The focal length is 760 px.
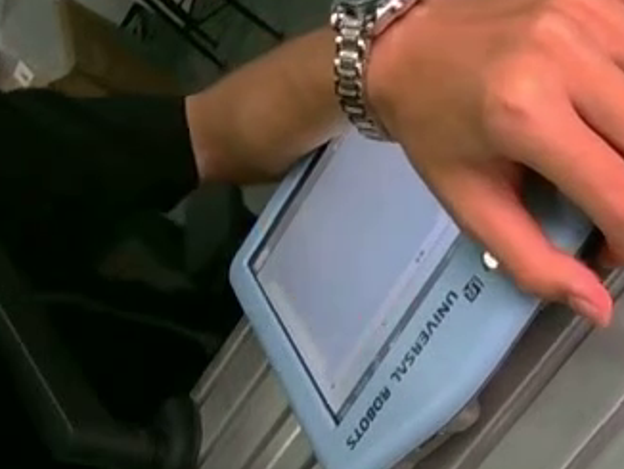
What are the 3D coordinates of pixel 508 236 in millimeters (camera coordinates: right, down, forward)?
(44, 0, 166)

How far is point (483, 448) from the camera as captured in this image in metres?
0.232

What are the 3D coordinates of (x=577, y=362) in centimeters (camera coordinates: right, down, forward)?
(7.9, 3.8, 21.8)

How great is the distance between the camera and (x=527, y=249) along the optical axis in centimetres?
16.5

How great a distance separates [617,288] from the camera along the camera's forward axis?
0.216m

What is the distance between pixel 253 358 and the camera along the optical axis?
34.5 cm

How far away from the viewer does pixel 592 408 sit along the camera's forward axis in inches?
8.30

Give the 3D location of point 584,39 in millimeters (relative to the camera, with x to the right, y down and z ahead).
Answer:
(54, -39, 145)

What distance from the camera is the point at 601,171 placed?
0.470ft

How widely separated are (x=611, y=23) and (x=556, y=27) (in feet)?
0.038

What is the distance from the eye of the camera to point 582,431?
0.211 meters

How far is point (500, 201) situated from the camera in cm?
16.7

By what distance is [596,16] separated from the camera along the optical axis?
0.478 ft
